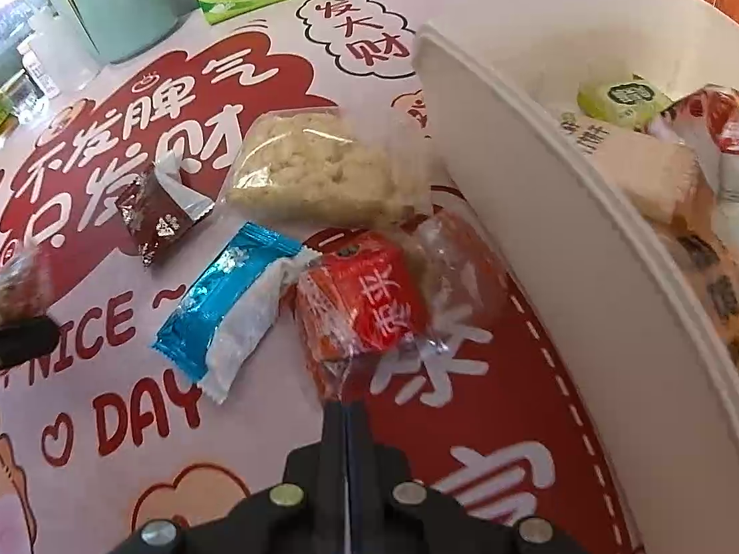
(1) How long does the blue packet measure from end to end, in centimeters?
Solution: 7.4cm
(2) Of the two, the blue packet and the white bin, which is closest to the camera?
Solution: the white bin
